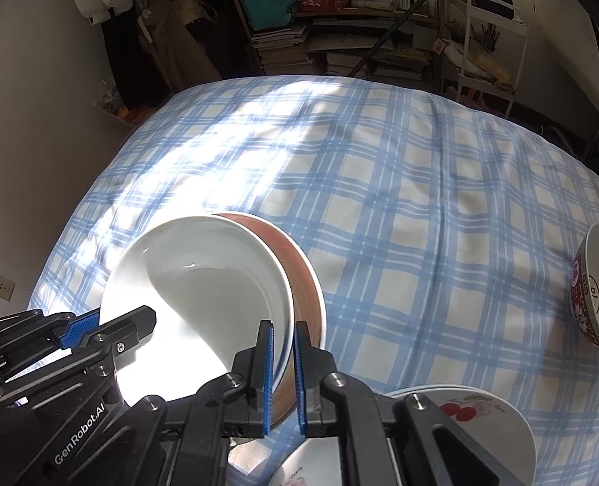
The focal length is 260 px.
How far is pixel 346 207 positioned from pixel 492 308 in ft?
0.474

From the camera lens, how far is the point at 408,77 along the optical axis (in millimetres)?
775

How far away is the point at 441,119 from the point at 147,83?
0.996 metres

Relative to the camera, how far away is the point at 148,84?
75.0 cm

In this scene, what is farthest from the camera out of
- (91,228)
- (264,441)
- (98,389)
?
(91,228)

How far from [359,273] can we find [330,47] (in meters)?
0.907

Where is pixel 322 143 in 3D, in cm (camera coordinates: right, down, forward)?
(2.4, -10.3, 25.8)

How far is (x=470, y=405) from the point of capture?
11.2 centimetres

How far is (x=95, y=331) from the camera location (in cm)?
9.7

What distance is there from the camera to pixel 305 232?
20.8cm

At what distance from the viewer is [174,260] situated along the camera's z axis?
151 mm

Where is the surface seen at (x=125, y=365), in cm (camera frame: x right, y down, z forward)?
(-10.0, 7.0, 11.5)

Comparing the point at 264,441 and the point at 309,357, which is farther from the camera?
the point at 264,441

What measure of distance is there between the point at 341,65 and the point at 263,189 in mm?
835

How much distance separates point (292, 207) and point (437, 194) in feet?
0.436

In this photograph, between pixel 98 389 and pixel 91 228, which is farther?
pixel 91 228

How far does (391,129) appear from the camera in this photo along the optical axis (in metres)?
0.257

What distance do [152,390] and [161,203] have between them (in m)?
0.200

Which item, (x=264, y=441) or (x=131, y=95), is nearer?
(x=264, y=441)

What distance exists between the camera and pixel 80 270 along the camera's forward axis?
24.7 cm

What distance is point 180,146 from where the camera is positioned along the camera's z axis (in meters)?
0.309

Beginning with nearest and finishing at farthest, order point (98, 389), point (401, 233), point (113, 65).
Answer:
point (98, 389)
point (401, 233)
point (113, 65)

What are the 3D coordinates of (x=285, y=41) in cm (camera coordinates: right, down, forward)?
(-3.3, -71.6, 73.3)
